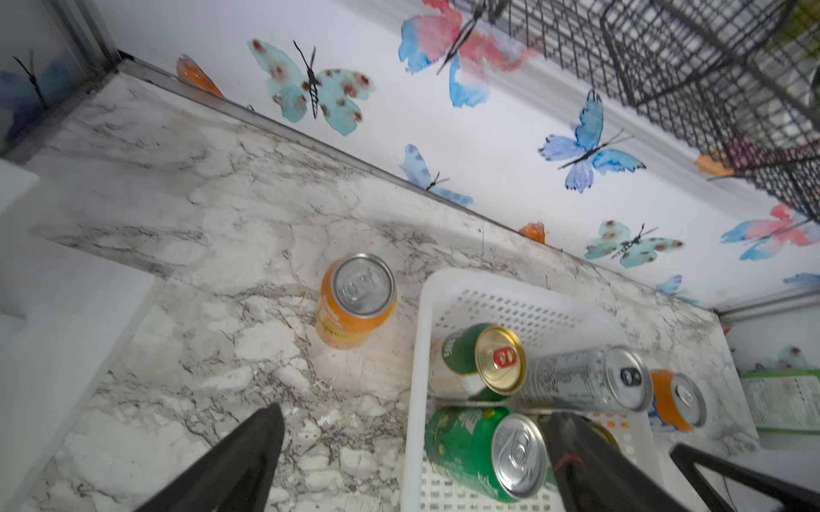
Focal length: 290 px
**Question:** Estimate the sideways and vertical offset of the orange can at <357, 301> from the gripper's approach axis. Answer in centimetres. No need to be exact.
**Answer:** 4 to the left; 4 down

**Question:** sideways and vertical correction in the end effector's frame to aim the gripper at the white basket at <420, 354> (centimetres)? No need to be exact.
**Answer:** 1 to the right; 9 down

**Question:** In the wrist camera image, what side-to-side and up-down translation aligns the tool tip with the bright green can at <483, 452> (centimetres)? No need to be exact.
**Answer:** 5 to the right; 14 down

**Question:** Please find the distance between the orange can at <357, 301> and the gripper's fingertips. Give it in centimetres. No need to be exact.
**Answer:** 14

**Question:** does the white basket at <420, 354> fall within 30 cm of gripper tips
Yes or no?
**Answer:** yes

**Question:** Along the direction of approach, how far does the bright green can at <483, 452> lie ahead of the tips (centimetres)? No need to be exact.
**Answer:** 7

